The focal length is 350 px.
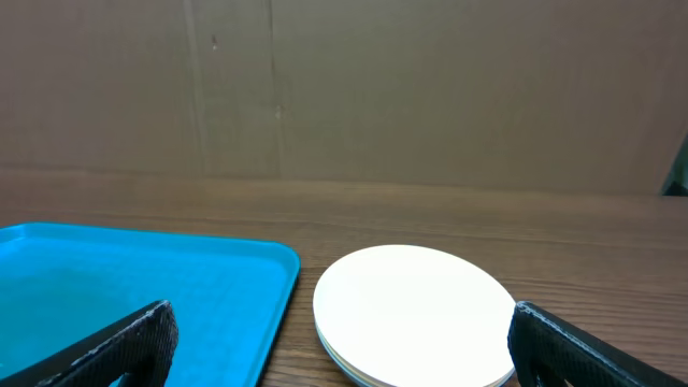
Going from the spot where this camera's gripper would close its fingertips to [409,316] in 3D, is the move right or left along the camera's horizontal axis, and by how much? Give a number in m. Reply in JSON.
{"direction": "right", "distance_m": 0.065}

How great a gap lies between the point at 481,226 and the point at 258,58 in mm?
435

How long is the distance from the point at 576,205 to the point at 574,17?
11.18 inches

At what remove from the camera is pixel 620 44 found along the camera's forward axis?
1.670 ft

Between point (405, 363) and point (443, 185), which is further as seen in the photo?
point (443, 185)

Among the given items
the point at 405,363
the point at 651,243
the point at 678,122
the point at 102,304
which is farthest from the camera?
the point at 678,122

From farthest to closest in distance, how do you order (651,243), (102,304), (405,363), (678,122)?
1. (678,122)
2. (651,243)
3. (102,304)
4. (405,363)

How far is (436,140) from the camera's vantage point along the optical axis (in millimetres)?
593

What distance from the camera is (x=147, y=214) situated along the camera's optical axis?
1.720ft

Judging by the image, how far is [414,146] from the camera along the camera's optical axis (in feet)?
1.971

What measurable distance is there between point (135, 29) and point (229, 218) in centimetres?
35.7

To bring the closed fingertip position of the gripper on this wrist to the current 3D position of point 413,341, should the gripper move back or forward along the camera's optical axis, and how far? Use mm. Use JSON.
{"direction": "forward", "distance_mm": 207}

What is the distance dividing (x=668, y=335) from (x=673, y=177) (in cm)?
39.7

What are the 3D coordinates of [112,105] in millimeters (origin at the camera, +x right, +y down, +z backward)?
(-414, -156, -627)

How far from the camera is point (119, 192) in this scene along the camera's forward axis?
1.951ft

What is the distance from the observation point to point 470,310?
33.1cm

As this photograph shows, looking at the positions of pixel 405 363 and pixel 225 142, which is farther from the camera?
pixel 225 142

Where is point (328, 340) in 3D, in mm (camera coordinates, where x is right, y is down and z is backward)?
(-10, 118, -277)

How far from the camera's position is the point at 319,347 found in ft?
1.012

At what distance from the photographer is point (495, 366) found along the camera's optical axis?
0.877ft

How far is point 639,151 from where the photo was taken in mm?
567

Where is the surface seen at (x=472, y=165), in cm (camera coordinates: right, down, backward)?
(22.8, -4.7, -60.4)

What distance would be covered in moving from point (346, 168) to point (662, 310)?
1.480 feet

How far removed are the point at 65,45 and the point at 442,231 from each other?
69.4 centimetres

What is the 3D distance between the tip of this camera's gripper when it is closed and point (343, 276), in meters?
0.267

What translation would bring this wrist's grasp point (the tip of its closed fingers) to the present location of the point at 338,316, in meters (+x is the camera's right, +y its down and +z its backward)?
(-0.002, 0.079, -0.223)
